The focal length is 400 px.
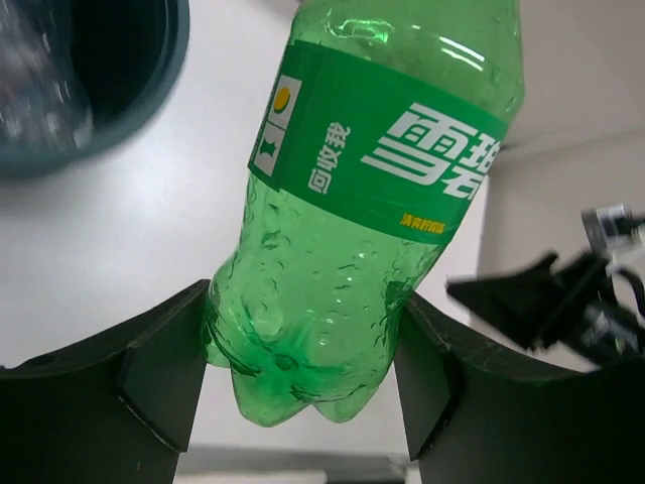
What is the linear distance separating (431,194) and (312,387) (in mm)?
64

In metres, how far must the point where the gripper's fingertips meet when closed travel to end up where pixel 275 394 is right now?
0.042

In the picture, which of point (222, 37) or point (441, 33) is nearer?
point (441, 33)

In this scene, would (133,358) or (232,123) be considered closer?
(133,358)

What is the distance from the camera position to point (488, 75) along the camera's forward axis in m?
0.079

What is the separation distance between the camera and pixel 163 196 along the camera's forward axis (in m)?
0.510

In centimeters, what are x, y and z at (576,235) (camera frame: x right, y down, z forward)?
(55.2, -2.2, 82.5)

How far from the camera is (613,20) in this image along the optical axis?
1.916 feet

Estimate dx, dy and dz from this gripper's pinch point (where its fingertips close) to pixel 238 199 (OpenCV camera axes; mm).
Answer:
(-105, -84, 423)

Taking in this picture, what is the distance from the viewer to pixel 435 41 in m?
0.076

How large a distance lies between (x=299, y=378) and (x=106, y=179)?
450mm

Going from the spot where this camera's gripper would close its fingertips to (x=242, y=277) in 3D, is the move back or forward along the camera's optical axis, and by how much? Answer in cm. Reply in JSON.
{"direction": "back", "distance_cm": 4.1}

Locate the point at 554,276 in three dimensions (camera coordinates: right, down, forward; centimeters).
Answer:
(19.8, 2.6, 32.4)

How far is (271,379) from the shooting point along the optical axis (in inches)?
4.49

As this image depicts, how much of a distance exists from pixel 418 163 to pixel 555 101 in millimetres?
864

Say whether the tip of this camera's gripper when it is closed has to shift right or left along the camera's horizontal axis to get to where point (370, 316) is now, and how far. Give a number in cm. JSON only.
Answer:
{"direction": "right", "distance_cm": 2.0}

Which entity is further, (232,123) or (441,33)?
(232,123)

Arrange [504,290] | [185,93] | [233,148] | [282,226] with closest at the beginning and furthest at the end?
[282,226] < [504,290] < [185,93] < [233,148]

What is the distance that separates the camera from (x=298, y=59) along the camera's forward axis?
0.086 meters

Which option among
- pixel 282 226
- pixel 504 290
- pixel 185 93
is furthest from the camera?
pixel 185 93

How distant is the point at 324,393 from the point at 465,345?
0.048m

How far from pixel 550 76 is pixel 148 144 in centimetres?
69.9

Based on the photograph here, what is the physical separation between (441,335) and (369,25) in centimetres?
6.8

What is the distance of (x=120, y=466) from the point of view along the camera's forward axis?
8.1 centimetres

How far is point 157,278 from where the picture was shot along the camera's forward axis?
500 millimetres

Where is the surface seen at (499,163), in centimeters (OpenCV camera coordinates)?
(47.8, -21.2, 101.8)

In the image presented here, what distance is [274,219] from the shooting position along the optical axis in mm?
97
